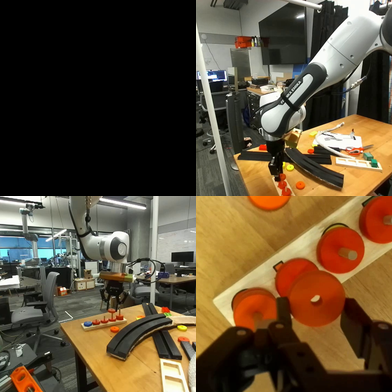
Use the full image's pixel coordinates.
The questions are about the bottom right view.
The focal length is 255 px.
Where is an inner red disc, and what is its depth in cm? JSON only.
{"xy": [332, 250], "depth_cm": 19.3}
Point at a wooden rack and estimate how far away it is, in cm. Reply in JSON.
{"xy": [307, 244], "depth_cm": 20.4}
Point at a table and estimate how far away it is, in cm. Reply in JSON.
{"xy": [203, 224], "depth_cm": 20.3}
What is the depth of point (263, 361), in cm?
12.0
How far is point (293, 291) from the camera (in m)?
0.156
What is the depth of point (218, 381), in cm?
9.2
